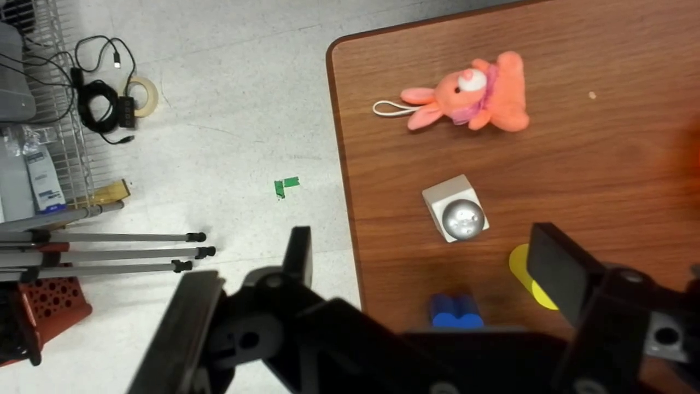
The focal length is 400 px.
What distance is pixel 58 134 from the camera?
1.135 meters

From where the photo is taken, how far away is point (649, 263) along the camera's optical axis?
305mm

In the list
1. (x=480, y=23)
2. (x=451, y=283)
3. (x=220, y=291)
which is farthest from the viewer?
(x=451, y=283)

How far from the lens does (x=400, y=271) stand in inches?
13.29

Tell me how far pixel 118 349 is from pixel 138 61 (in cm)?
91.2

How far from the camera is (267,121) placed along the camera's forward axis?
1.122 metres

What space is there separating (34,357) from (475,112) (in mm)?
1222

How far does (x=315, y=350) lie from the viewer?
9.1cm

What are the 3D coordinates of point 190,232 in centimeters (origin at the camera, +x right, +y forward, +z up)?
(-47.8, 120.8, -10.7)

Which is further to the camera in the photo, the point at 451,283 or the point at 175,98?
the point at 175,98

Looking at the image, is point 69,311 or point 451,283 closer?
point 451,283

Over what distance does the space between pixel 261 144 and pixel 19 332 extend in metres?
0.769

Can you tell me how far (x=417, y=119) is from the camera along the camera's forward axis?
0.998ft

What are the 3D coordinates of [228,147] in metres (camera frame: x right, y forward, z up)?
(-0.344, 1.153, 0.142)

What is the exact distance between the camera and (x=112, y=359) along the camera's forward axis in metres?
1.311

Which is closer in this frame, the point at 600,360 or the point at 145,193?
the point at 600,360

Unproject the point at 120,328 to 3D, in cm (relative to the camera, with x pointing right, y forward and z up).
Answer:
(-73.7, 129.5, -42.4)

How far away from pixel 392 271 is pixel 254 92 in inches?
35.78

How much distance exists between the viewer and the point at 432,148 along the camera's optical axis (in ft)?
1.050

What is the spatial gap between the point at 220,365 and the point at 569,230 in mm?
292

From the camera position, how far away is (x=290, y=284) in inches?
4.48

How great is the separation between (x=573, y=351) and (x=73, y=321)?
147.5 cm

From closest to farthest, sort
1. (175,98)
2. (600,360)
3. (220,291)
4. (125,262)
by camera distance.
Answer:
(600,360) → (220,291) → (125,262) → (175,98)
